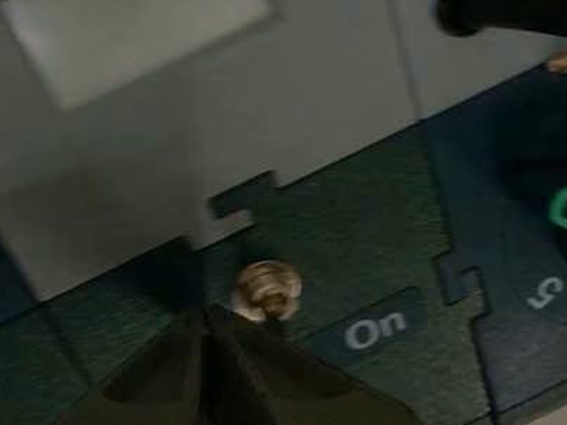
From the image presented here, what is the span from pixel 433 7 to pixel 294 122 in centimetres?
4.0

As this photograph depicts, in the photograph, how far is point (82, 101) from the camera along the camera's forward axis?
0.415 feet

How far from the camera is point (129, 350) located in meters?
0.152

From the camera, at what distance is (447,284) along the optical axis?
0.179 metres

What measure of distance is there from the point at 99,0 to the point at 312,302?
0.303 feet

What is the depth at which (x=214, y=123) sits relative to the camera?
5.47 inches

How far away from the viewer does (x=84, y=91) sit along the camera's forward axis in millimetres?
126

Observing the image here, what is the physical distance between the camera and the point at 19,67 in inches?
4.70

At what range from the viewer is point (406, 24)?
147 mm

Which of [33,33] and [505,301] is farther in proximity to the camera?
[505,301]

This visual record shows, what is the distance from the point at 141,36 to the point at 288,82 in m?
0.035

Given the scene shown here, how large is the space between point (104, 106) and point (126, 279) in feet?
0.140

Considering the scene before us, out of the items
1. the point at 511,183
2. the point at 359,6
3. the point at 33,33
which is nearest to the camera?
the point at 33,33

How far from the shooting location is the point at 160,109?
0.438 feet

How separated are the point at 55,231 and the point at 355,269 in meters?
0.078

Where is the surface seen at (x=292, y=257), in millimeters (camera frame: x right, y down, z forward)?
(2, 11, 159)

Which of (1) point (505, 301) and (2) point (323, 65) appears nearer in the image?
(2) point (323, 65)

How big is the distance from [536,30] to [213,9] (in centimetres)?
6.5

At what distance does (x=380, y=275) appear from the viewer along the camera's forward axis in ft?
0.560

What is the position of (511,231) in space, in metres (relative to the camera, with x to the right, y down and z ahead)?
(0.060, 0.005, 0.180)

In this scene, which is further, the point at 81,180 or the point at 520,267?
the point at 520,267

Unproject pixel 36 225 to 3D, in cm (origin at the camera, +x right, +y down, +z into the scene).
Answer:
(-5.6, 0.3, 13.2)

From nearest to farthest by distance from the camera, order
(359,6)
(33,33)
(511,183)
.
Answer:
(33,33), (359,6), (511,183)
